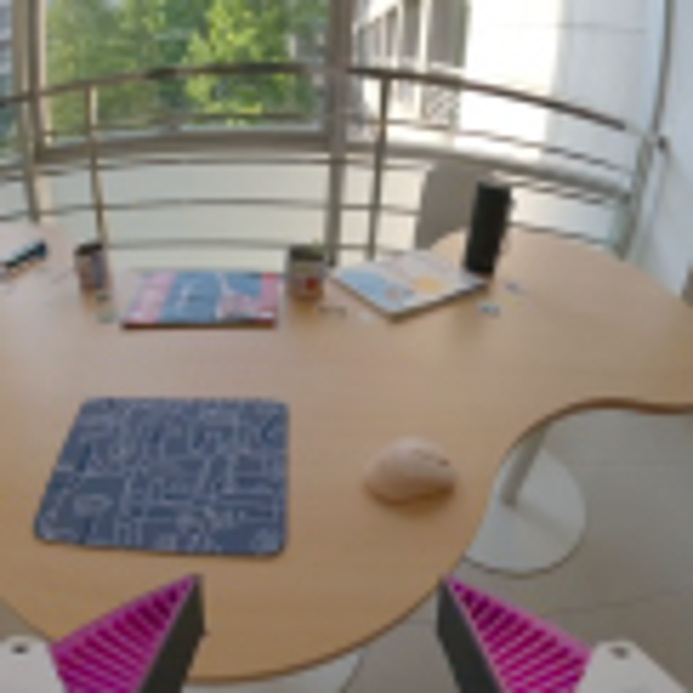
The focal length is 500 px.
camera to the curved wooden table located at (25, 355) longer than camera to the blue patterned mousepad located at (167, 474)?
yep
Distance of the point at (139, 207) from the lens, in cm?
217
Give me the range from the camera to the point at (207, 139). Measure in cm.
209
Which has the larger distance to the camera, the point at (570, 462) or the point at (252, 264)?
point at (252, 264)
